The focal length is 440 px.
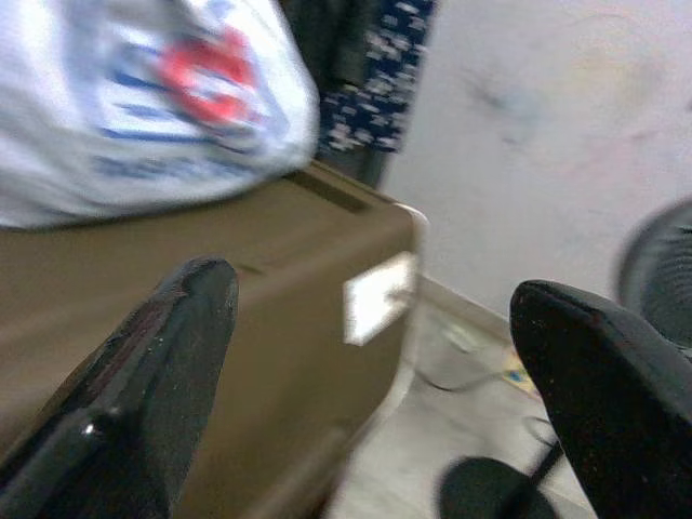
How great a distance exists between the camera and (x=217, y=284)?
89mm

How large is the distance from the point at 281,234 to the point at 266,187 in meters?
0.098

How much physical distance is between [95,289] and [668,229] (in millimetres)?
611

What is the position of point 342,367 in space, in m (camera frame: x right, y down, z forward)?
(-0.005, 0.085, 0.347)

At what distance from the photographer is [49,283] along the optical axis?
22.8 cm

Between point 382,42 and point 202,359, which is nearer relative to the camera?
point 202,359

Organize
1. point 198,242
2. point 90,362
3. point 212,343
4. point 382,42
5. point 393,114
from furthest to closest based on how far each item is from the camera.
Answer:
1. point 393,114
2. point 382,42
3. point 198,242
4. point 212,343
5. point 90,362

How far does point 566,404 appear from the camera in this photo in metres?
0.081

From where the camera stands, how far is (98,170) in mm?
262

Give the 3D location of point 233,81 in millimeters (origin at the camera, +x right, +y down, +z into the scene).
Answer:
(-83, -127, 312)

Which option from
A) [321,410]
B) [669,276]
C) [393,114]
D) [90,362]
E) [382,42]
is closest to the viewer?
[90,362]

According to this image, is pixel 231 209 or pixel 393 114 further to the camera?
pixel 393 114

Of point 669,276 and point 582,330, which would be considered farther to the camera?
point 669,276

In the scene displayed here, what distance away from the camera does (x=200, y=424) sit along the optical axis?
84mm

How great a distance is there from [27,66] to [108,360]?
241 mm

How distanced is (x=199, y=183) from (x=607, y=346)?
30.1 cm

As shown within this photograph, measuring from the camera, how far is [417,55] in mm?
1146

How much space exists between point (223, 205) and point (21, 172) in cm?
13.9

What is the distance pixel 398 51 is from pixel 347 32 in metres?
0.292

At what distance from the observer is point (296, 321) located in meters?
0.285

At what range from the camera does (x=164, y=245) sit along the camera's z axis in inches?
11.15

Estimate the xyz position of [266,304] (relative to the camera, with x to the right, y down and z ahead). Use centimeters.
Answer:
(-4.8, 2.6, 25.7)

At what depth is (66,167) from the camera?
25.0 cm
